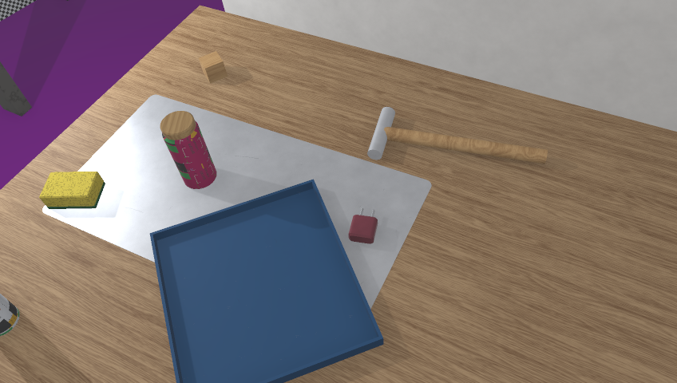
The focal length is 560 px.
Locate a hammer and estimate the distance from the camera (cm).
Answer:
[446,142], 99.5 cm

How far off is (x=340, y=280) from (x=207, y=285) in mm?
208

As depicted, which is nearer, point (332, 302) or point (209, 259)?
point (332, 302)

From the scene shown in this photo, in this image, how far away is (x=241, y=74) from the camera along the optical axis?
1.190 metres

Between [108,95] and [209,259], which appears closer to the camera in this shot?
[209,259]

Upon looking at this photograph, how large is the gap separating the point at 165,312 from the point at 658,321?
27.65 inches

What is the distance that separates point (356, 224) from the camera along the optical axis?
902mm

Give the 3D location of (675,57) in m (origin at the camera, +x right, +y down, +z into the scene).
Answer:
(0.591, -0.236, 0.990)

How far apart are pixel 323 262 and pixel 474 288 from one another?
0.233m

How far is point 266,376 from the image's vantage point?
78.2cm

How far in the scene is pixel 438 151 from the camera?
3.323 ft

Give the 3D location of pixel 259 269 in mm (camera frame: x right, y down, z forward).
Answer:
(-125, 122, 889)

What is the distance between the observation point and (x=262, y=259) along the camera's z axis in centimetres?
89.9

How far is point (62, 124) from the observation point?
2.457 m

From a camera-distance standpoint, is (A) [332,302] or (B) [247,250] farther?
(B) [247,250]

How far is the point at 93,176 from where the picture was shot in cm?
99.6

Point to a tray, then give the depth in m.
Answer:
(260, 291), 0.864 m

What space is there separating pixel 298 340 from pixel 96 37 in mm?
2530

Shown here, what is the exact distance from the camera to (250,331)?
825 mm
